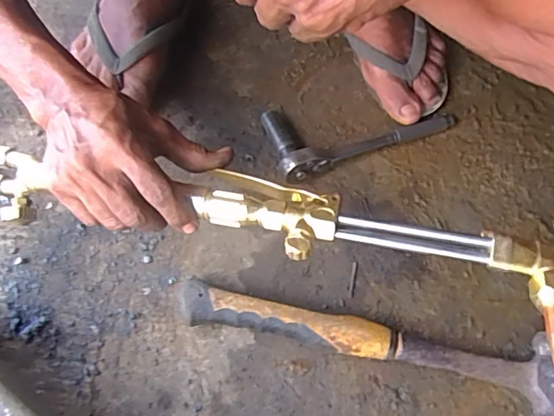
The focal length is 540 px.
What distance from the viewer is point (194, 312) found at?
44.7cm

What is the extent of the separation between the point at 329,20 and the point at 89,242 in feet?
1.104

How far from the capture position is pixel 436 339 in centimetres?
47.3

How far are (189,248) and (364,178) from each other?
0.610 ft

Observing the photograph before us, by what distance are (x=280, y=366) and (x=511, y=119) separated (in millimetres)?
363

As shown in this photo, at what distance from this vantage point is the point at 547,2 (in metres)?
0.280

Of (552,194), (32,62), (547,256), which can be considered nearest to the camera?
(547,256)

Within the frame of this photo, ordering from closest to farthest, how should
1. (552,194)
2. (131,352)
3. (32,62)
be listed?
(32,62) < (131,352) < (552,194)

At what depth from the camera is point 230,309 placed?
1.470ft

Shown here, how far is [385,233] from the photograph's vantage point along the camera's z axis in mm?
390

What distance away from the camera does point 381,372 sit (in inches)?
18.09

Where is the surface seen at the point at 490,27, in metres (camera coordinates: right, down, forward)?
(0.133, -0.113, 0.334)

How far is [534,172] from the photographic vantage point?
0.549 m

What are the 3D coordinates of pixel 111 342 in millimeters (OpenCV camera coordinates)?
(-142, 115, 463)

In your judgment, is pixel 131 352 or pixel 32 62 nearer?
pixel 32 62

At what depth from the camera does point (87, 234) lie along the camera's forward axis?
1.650 feet

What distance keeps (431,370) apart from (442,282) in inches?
3.23

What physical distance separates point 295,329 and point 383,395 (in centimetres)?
9.4

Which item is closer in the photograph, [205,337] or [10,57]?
[10,57]

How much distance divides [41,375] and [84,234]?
0.419ft

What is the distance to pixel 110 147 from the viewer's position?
0.368m

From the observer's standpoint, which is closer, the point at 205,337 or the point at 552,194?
the point at 205,337

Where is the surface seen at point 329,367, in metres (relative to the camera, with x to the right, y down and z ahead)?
(0.045, 0.137, 0.459)
